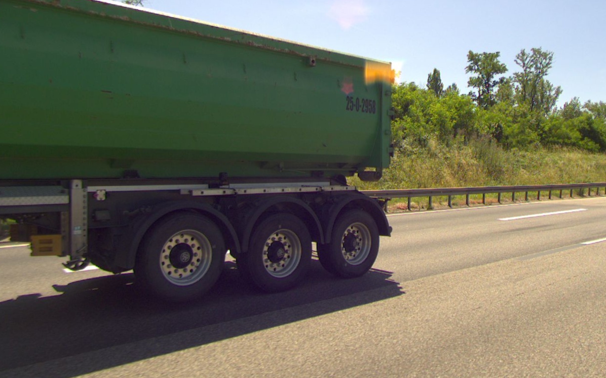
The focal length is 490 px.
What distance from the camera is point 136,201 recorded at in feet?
18.4

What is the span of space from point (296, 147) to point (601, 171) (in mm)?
36522

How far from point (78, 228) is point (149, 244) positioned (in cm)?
100

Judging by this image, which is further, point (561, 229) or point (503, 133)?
point (503, 133)

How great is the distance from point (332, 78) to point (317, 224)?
1.96 meters

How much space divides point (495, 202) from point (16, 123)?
1936cm

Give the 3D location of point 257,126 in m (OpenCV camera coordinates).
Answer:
(-0.55, -0.75, 6.12)

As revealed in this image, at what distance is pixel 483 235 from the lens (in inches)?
430

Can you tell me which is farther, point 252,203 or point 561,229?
point 561,229

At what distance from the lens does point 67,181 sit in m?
5.23

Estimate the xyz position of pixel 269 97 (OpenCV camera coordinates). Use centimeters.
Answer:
(-41, -109, 610)

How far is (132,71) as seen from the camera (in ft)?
16.8

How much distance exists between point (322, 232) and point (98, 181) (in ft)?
9.30

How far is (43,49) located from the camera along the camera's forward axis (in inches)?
184

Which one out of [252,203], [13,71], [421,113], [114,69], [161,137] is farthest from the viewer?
[421,113]

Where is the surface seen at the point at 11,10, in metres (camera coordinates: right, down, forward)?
(-2.59, -1.55, 4.57)

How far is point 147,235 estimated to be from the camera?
6.07 metres

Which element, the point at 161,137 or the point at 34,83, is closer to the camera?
the point at 34,83

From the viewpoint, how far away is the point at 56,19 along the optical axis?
15.7ft

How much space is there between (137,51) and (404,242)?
6731 mm

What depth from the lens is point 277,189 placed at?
6465mm

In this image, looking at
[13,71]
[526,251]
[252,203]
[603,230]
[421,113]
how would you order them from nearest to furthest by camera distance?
[13,71], [252,203], [526,251], [603,230], [421,113]

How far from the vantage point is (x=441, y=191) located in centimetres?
2010
